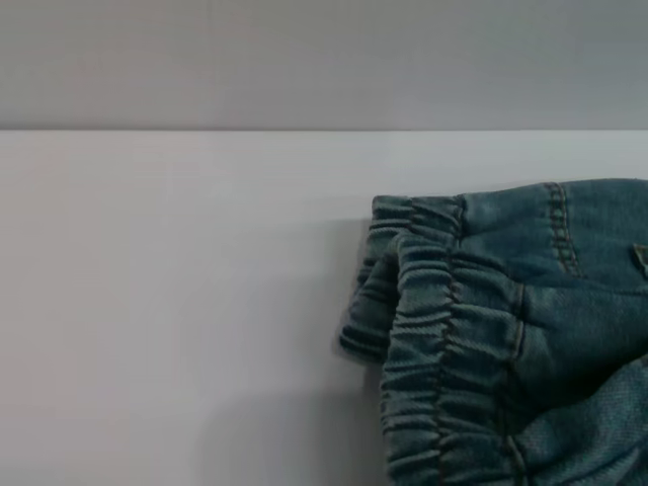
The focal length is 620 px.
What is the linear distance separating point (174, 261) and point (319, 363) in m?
0.076

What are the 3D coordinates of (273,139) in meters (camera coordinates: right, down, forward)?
(-0.023, -0.056, 0.323)

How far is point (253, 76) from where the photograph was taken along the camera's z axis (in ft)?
1.022

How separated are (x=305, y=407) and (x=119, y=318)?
0.263 ft

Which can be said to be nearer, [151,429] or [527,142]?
[151,429]

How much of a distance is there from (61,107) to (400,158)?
0.570ft

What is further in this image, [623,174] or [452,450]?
[623,174]

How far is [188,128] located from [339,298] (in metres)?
0.139

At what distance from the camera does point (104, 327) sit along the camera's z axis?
0.238 metres

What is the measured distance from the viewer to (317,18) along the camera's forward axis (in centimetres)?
29.1

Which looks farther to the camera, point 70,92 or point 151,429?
point 70,92

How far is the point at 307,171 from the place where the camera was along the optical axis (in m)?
0.306

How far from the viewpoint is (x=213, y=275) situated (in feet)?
0.842

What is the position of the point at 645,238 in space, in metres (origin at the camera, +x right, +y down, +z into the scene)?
(0.148, -0.003, 0.282)

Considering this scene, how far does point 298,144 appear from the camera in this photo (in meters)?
0.322

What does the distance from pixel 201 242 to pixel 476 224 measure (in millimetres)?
120

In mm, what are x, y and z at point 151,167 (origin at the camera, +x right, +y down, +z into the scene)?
(-80, -38, 298)

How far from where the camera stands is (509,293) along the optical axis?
246 mm

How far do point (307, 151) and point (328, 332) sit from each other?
0.112m

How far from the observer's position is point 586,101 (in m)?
0.339

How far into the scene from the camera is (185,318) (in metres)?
0.242
